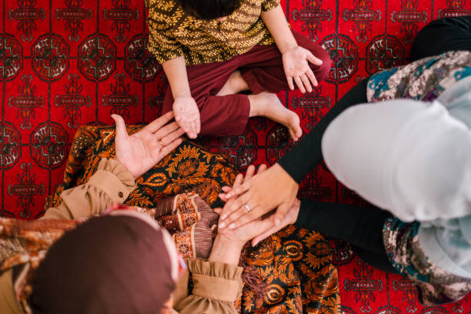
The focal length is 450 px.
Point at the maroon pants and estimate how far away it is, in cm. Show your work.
Position in the image: (255, 77)
Edges: (164, 112), (321, 48)
Size in the image = √((321 − 164)² + (112 − 48)²) = 170 px
True size ≈ 43.0 cm
Distance from the camera = focal length × true size ÷ size in the image = 450 × 43.0 ÷ 170 = 113.8 cm
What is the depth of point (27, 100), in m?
1.291
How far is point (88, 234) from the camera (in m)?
0.660
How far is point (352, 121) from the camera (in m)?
0.659
